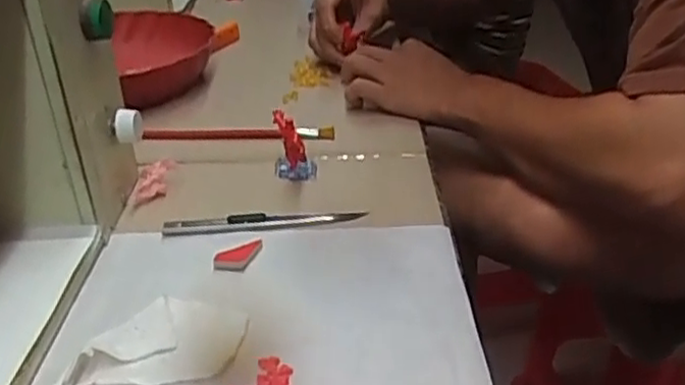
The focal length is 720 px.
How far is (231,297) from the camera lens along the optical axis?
1.473 ft

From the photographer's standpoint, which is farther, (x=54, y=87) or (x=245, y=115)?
(x=245, y=115)

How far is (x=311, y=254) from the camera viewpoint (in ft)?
1.601

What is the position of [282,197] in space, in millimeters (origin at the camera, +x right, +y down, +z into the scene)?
(-49, 4, 590)

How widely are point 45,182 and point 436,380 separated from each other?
28.3cm

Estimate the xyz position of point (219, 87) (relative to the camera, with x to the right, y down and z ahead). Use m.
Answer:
(-0.143, -0.123, 0.836)

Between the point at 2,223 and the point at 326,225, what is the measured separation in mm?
216

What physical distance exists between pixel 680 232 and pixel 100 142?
0.402m

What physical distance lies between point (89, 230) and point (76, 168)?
0.143 feet

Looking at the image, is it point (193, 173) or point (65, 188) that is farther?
point (193, 173)

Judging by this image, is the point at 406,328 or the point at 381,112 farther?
the point at 381,112

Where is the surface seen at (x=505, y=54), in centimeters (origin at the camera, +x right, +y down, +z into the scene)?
(24.4, -20.8, 107.8)

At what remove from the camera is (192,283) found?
1.538 ft

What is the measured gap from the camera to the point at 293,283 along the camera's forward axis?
1.527ft

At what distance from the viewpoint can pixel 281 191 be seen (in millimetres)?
586

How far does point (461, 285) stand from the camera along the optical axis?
1.448 ft

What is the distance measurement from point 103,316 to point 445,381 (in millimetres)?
211

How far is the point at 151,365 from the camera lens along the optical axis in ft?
1.303

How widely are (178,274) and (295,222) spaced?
0.295 feet

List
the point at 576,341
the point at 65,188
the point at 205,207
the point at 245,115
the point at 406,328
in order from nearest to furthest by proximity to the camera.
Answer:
the point at 406,328 → the point at 65,188 → the point at 205,207 → the point at 245,115 → the point at 576,341

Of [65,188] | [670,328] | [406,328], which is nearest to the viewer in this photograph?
[406,328]

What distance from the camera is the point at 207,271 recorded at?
472mm

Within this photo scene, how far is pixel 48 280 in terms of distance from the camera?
0.454m
